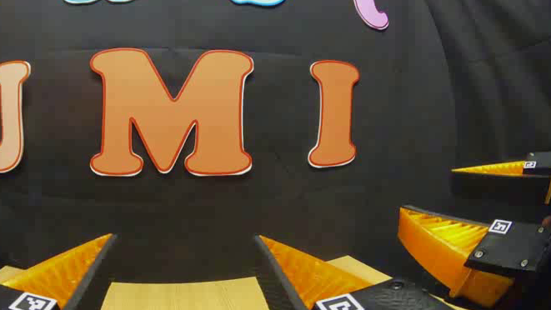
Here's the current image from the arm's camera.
[request] distance from camera to point (363, 27)?
[reply] Roughly 72.8 cm.
[request] Is it more than 100 cm from the camera to point (134, 272)? Answer yes or no.
[reply] No.
[request] How far does the camera sit from point (204, 273)?
[reply] Roughly 66.8 cm.
[request] Any idea how far point (186, 217) is from point (137, 232)?
[reply] Roughly 13.5 cm.
[request] Give the depth of point (137, 232) relative to the camera.
[reply] Roughly 57.7 cm.
[request] For this image, determine the depth of point (186, 217).
[reply] Roughly 61.6 cm.
[request] Looking at this photo, what's the depth of point (263, 71)?
[reply] Roughly 62.6 cm.
